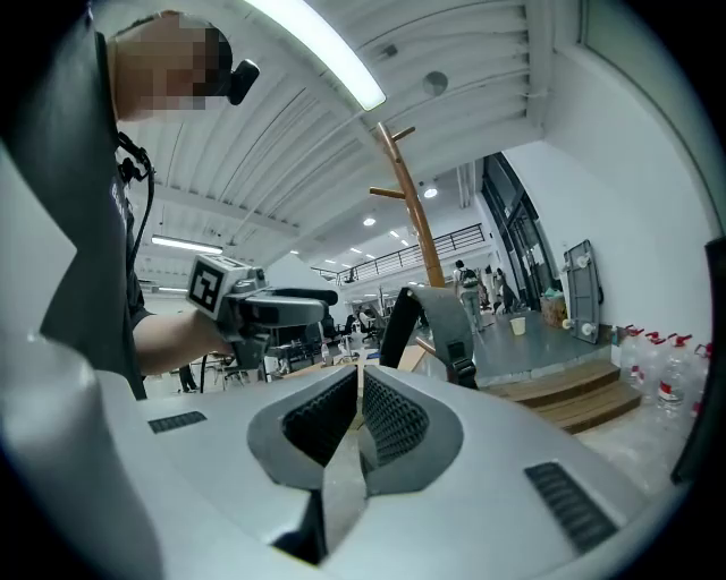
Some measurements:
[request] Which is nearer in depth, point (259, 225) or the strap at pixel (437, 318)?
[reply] The strap at pixel (437, 318)
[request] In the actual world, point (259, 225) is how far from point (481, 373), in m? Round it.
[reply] 3.54 m
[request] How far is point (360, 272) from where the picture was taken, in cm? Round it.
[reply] 641 cm
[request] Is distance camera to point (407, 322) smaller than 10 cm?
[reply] No
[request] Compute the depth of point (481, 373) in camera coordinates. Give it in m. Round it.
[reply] 1.57 m
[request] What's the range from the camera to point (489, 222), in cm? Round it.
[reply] 481 cm
